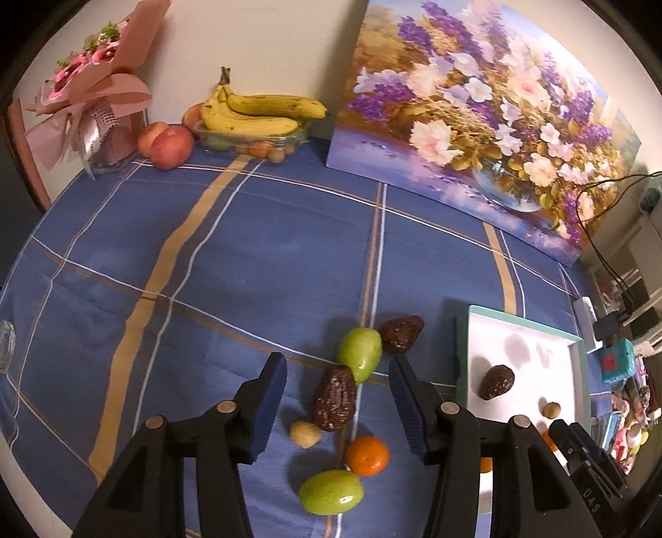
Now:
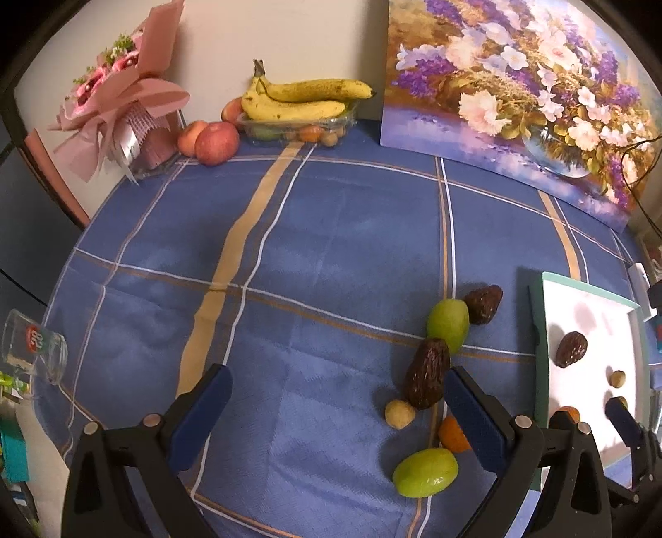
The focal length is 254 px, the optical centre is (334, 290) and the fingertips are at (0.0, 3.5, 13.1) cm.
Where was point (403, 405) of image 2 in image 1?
[309, 426]
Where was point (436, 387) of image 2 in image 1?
[340, 413]
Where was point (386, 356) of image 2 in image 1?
[296, 377]
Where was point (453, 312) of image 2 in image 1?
[364, 341]
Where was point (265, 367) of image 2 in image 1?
[182, 378]
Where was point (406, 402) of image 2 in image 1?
[311, 424]
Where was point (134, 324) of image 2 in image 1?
[74, 322]
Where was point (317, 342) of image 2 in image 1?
[231, 358]
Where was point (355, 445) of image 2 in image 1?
[263, 459]
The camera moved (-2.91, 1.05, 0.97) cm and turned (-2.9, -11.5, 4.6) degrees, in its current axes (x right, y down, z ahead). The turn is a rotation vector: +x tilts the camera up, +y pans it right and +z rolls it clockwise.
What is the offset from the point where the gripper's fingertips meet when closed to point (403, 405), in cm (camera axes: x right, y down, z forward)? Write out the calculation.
Match in image 1: (309, 426)
Lens distortion: too large to triangulate
Estimated depth ≈ 17.5 cm
Right of the camera ≈ 5.3 cm
Down from the camera ≈ 8.7 cm
Offset = (right, down, depth) - fingertips = (5.3, 8.7, 17.5) - (0.0, 3.5, 13.1) = (5.3, 5.2, 4.4) cm
Would closing now pinch that exact spot? no
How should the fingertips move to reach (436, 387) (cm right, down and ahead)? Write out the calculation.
Match in image 1: (340, 413)
Lens distortion: too large to triangulate
Estimated depth ≈ 17.1 cm
Right of the camera ≈ 7.7 cm
Down from the camera ≈ 7.3 cm
Offset = (right, down, depth) - fingertips = (7.7, 7.3, 17.1) - (0.0, 3.5, 13.1) = (7.7, 3.8, 4.0) cm
Would closing now pinch that exact spot? no
